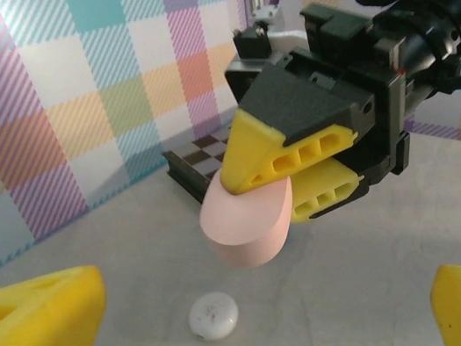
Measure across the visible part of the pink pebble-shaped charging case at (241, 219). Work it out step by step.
Actual size ≈ 4.2 cm
Endpoints: (199, 216), (288, 224)
Apparent size = sqrt((288 - 199)^2 + (224 - 216)^2) = 89 px
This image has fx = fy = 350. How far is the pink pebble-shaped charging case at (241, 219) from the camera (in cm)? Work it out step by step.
Depth = focal length * actual size / apparent size = 350 * 4.2 / 89 = 16.5 cm
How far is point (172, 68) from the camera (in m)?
0.676
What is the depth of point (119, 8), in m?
0.563
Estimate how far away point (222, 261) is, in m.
0.428
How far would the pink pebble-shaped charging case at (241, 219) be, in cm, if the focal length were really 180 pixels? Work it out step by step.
Depth = focal length * actual size / apparent size = 180 * 4.2 / 89 = 8.5 cm
